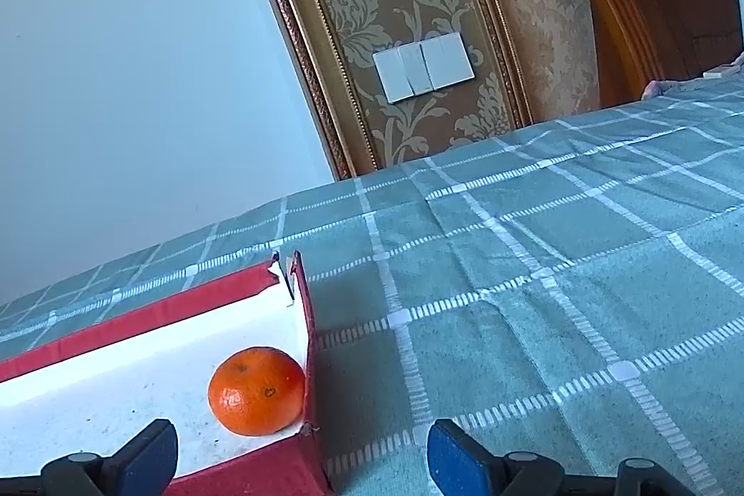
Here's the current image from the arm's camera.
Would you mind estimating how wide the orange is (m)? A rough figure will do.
roughly 0.04 metres
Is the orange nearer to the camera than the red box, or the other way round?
the orange
